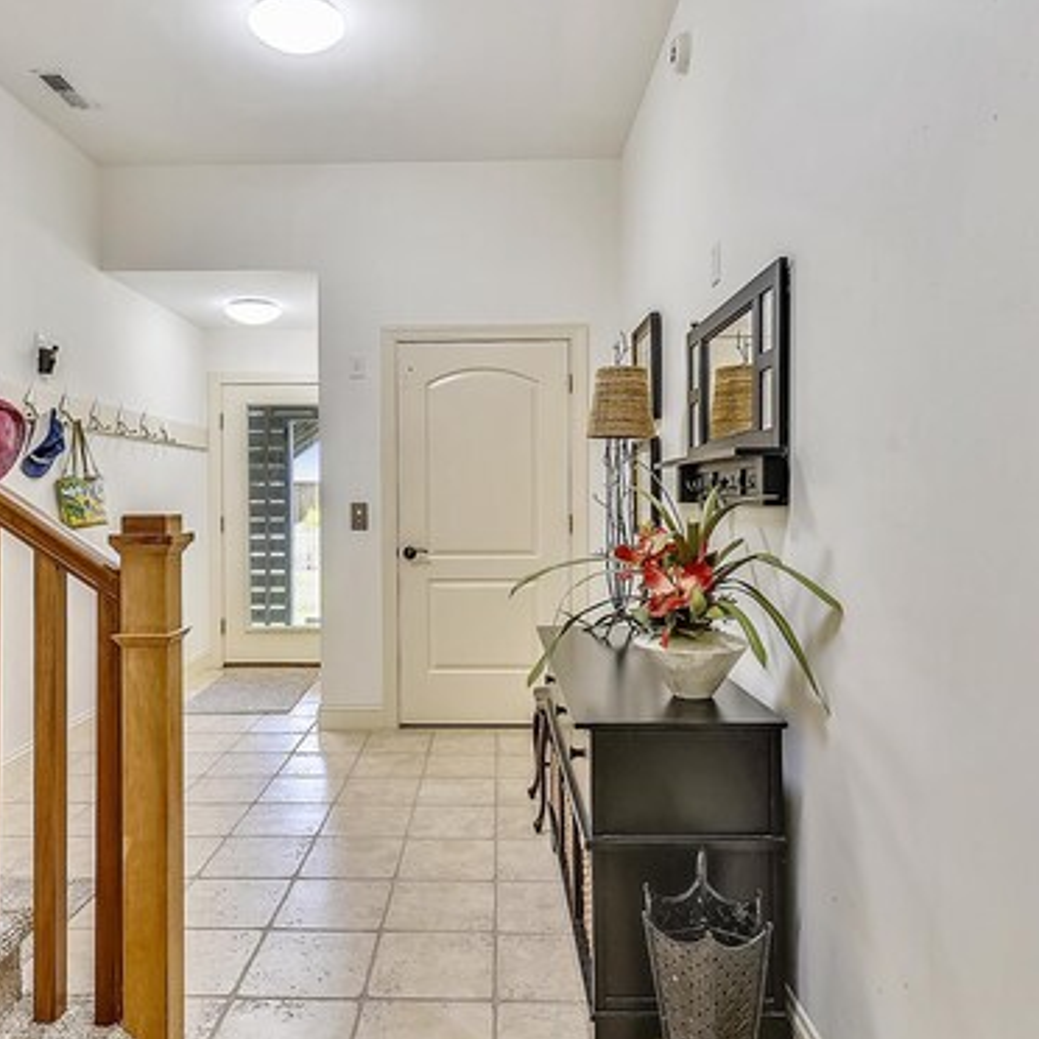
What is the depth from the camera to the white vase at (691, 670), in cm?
179.7
